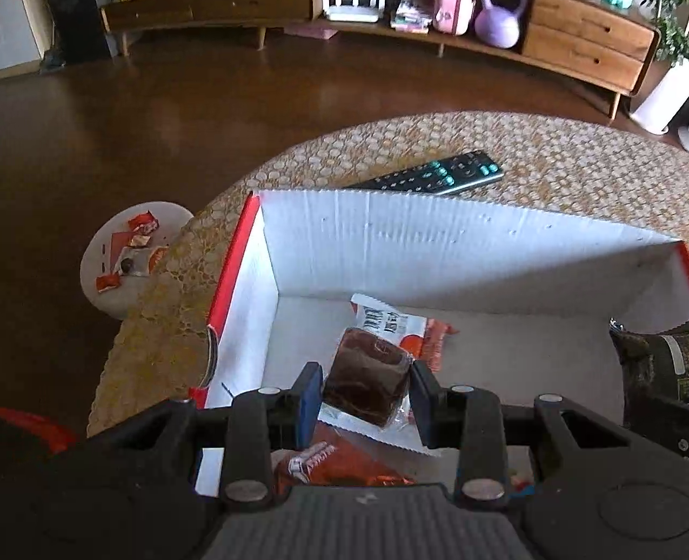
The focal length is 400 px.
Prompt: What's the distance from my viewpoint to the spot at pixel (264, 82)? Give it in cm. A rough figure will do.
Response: I'd estimate 145 centimetres.

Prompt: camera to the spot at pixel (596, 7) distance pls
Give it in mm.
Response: Maybe 987 millimetres.

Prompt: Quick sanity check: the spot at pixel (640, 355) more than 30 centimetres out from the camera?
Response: Nope.

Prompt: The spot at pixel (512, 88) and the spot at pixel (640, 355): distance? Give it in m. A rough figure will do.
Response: Roughly 1.59 metres in a straight line.

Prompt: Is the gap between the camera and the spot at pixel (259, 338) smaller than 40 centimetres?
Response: Yep.

